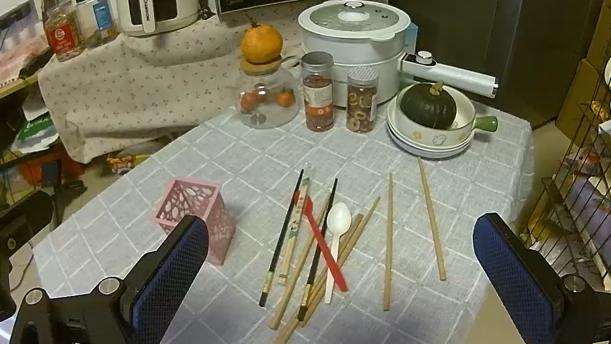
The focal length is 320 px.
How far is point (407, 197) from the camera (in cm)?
49.7
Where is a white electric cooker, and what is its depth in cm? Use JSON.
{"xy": [359, 31], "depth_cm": 56.9}
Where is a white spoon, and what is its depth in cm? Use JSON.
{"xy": [338, 220], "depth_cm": 45.3}
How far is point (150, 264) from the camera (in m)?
0.07
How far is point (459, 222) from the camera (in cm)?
45.3
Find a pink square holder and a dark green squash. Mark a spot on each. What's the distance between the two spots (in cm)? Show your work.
Pink square holder: pixel (186, 197), depth: about 40.8 cm
Dark green squash: pixel (430, 106), depth: about 52.4 cm
Difference in the image plane: about 39.5 cm
Depth difference = 52.4 - 40.8 = 11.6 cm
Distance = sqrt(difference in the image plane^2 + depth difference^2) = sqrt(39.5^2 + 11.6^2) = 41.2 cm
